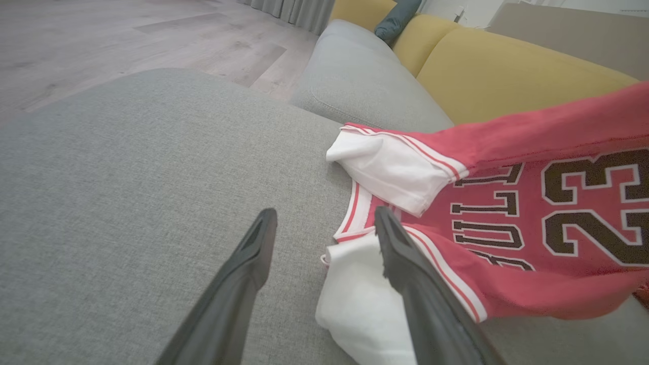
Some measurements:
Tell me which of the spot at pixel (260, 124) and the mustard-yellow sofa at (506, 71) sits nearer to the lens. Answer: the spot at pixel (260, 124)
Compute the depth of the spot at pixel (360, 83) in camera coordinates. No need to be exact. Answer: ~0.70 metres
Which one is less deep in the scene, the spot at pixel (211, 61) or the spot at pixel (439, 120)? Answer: the spot at pixel (439, 120)
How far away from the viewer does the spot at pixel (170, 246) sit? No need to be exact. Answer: ~0.17 metres
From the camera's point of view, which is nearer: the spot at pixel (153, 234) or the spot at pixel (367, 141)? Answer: the spot at pixel (153, 234)
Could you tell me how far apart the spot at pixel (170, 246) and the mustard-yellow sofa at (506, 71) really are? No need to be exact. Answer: ~1.04 metres
